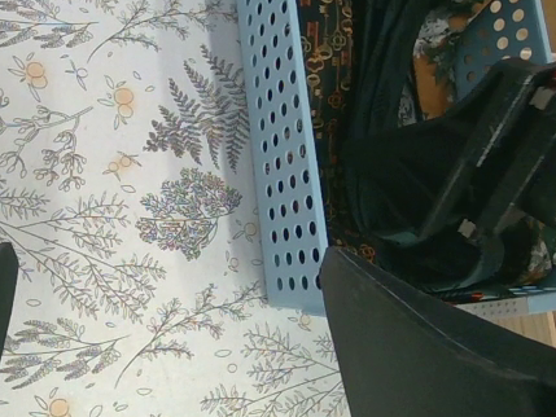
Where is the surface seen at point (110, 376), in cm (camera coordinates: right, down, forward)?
(-9.8, 9.9, 32.0)

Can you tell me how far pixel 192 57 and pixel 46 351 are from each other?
0.213 meters

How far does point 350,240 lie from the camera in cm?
35.1

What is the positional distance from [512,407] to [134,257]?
11.34 inches

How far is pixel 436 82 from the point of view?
460mm

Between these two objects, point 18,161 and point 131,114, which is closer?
point 18,161

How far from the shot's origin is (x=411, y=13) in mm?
387

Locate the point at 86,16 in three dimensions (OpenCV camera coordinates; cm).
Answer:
(-12.4, -12.6, 34.3)

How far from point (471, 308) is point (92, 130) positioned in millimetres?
250

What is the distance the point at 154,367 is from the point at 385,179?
0.583ft

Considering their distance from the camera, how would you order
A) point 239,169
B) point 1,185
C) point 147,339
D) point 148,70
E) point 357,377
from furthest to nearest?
point 239,169 → point 148,70 → point 147,339 → point 1,185 → point 357,377

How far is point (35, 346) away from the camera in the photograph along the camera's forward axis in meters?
0.300

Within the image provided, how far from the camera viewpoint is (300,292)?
0.334 meters

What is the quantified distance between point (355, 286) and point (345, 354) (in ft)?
0.060

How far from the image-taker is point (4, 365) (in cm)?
29.1

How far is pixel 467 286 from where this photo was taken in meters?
0.361

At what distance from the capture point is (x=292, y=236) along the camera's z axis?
0.338 metres

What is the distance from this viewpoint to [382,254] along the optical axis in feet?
1.200

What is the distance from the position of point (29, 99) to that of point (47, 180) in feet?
0.170

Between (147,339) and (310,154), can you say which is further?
(147,339)

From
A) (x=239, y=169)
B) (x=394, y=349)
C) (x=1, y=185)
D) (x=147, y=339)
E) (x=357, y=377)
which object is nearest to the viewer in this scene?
(x=394, y=349)

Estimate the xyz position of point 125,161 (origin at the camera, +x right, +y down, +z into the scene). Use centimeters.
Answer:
(-9.7, -3.0, 34.2)
